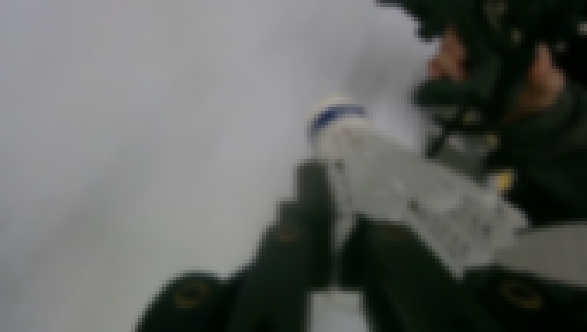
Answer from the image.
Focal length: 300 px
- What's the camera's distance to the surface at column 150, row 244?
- 8.4 inches
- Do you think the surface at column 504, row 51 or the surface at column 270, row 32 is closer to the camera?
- the surface at column 504, row 51
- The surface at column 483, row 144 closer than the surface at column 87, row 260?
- no
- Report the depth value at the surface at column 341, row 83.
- 12.9 inches
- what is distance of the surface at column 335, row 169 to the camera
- 3.8 inches
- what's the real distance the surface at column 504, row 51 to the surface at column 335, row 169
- 9.0 inches
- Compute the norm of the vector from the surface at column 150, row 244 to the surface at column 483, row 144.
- 61.2 inches
